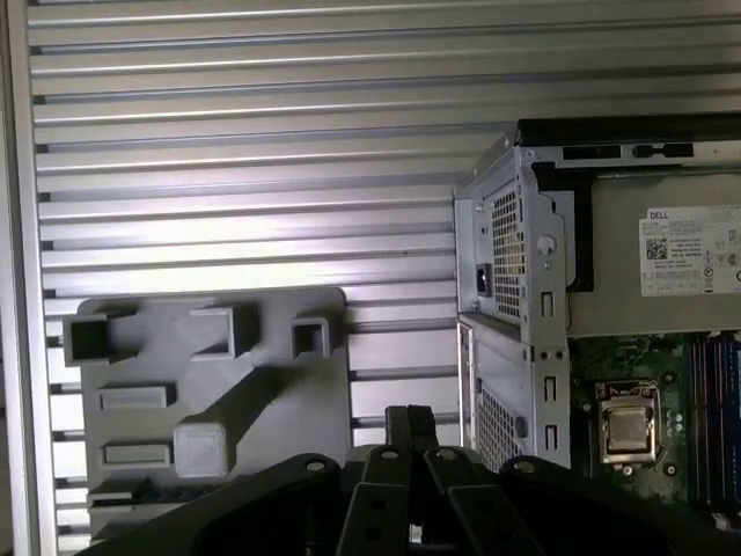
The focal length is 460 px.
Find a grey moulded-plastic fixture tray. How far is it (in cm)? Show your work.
Pixel: (206, 388)
Edge pixels: (86, 419), (347, 379)
Span in pixels = √((347 - 86)² + (419 - 379)²) = 264 px
True span ≈ 21.5 cm
Depth = focal length × true span / span in pixels = 460 × 21.5 / 264 = 37.5 cm
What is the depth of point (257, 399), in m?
0.33
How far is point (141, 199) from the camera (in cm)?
37.4
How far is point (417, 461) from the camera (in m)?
0.12
